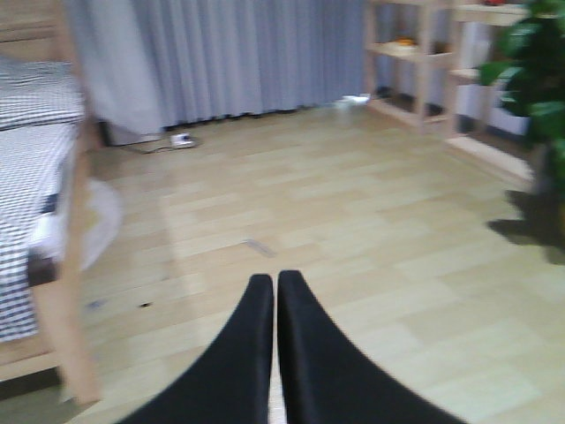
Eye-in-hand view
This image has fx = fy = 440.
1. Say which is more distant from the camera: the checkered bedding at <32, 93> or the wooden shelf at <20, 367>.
The checkered bedding
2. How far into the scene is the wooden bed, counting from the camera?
Around 99.1 in
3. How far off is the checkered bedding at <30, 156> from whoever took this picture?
Around 60.2 in
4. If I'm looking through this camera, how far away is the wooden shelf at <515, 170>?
Around 86.8 in
